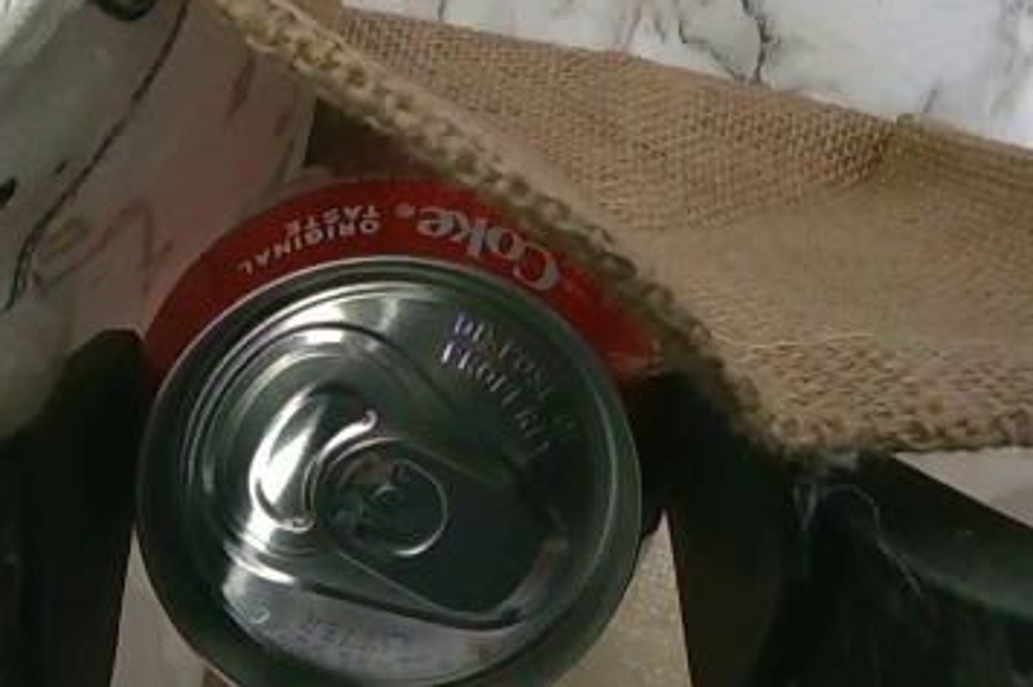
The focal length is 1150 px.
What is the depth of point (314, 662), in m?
0.122
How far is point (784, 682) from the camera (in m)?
0.094
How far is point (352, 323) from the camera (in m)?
0.118
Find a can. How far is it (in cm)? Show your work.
Pixel: (393, 479)
Opposite edges: (144, 450), (637, 465)
Apparent size = sqrt((637 - 144)^2 + (465 - 450)^2) = 493 px
Actual size ≈ 5.2 cm
Depth = focal length * actual size / apparent size = 1150 * 5.2 / 493 = 12.1 cm
